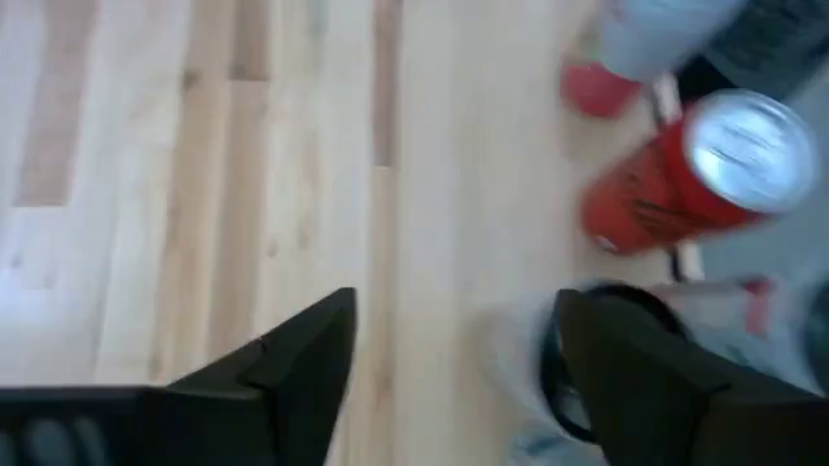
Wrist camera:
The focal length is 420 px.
Say whether the arm needs to shift left or right to align with the can at (720, 174). Right.
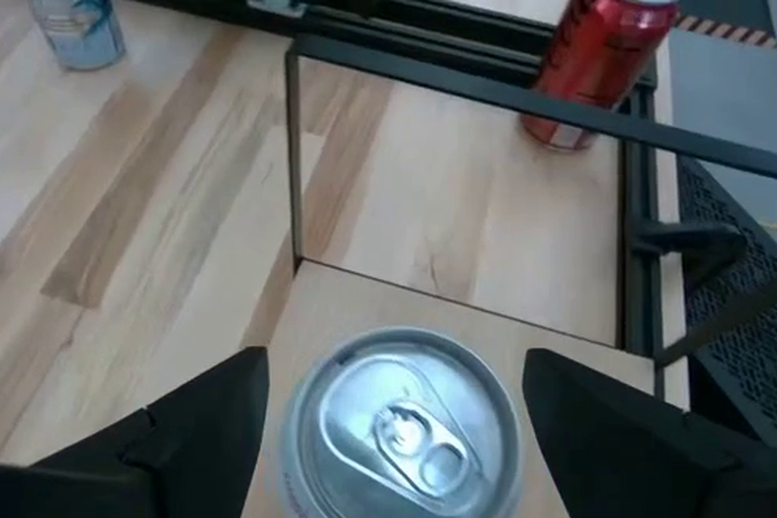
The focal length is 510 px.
Say whether the arm needs to shift left or right to align with the pale blue can at (92, 44). Left.
